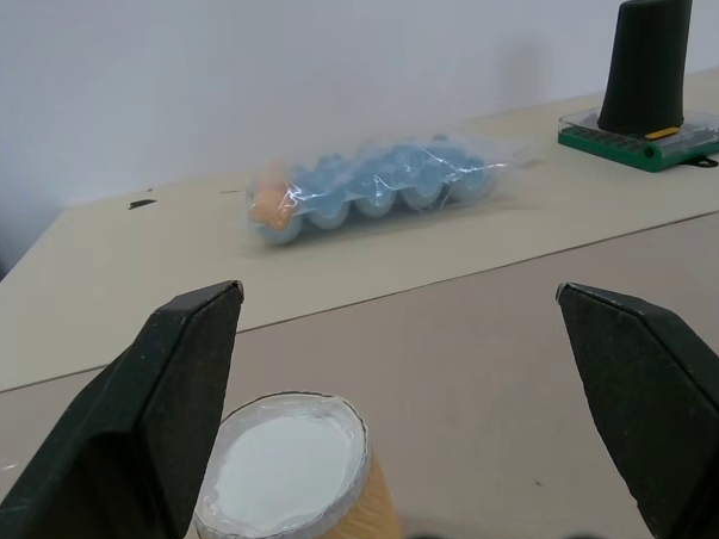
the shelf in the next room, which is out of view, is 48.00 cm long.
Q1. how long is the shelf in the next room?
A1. the shelf in the next room is 48.00 cm long.

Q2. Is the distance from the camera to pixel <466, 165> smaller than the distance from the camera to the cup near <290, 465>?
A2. Nope

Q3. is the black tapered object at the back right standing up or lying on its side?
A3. it's standing upright.

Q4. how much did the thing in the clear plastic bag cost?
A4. can't tell from the photo

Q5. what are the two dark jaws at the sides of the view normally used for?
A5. gripping and picking things up

